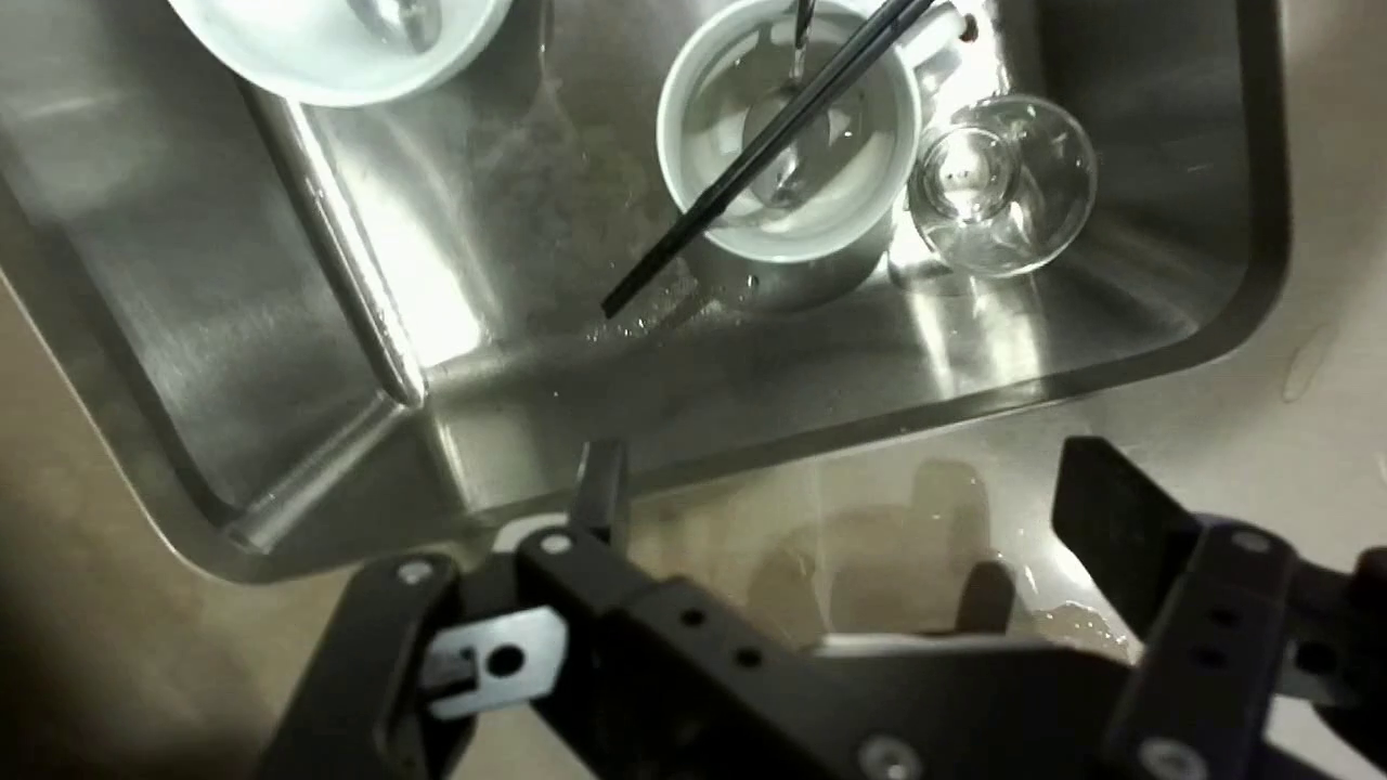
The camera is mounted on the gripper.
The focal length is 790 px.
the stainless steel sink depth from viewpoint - 40.9 centimetres
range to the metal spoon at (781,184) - 39.8 centimetres
